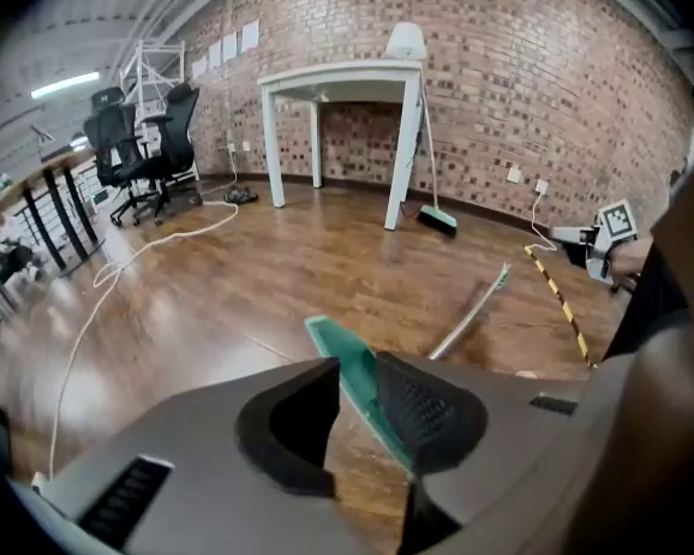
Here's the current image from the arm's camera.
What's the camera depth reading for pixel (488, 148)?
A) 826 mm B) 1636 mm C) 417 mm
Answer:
A
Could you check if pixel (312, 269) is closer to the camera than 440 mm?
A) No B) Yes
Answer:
A
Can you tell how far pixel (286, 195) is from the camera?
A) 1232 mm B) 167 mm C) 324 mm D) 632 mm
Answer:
A
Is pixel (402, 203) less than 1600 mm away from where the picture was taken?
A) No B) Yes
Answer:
B
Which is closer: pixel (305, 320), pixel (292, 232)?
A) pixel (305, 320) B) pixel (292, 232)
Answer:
A
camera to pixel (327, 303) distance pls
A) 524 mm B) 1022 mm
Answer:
A
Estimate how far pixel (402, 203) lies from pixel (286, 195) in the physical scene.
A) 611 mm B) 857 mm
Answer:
B
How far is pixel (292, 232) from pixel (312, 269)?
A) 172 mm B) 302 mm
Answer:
B
